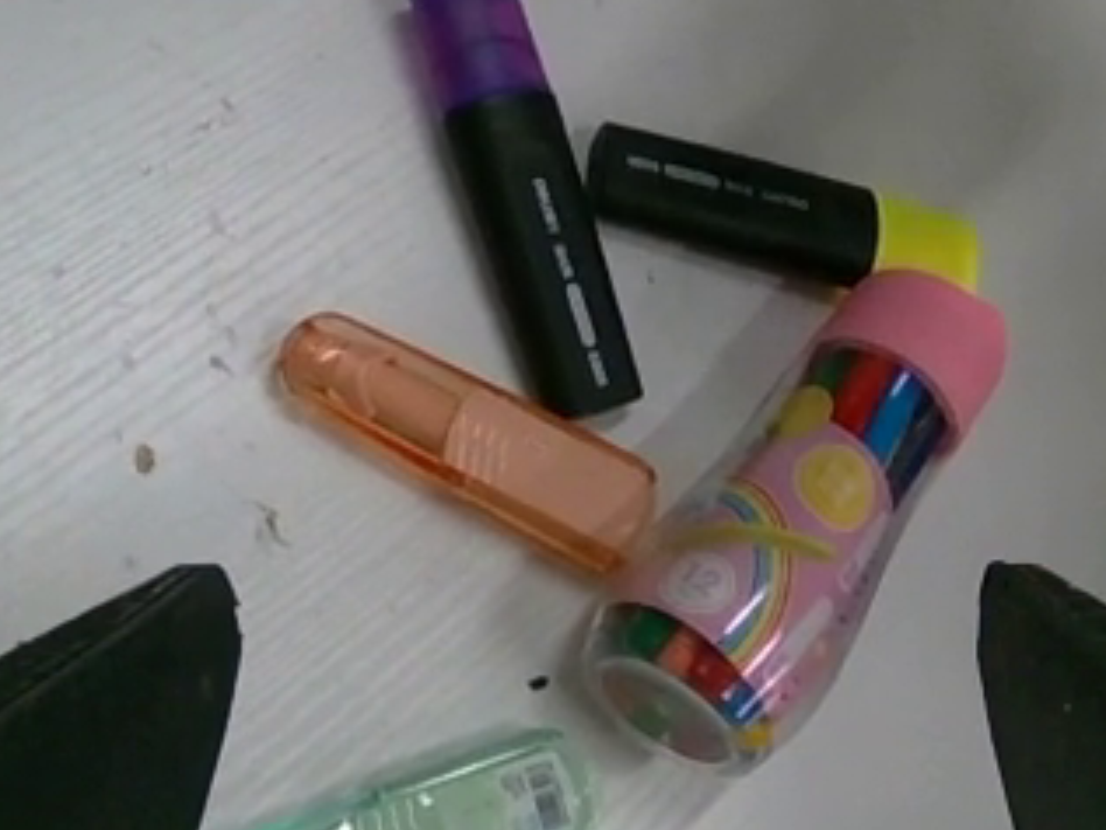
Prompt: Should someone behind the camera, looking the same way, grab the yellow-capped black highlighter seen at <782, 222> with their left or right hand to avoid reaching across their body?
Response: right

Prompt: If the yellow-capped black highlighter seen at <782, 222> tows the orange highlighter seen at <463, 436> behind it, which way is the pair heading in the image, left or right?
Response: right

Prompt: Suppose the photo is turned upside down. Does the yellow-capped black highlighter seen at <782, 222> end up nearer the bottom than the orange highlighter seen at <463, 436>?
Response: yes

